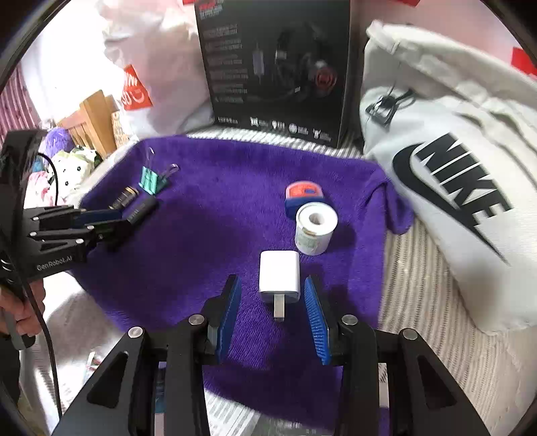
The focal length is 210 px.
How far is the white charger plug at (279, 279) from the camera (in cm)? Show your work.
Actual size ~ 4.6 cm
Opposite edges: (279, 250), (279, 321)
Apparent size = 321 - 250 = 71 px
Depth = focal length * actual size / apparent size = 210 * 4.6 / 71 = 13.6 cm
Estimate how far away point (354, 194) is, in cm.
18.0
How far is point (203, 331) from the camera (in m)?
0.071
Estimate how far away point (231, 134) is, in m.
0.302
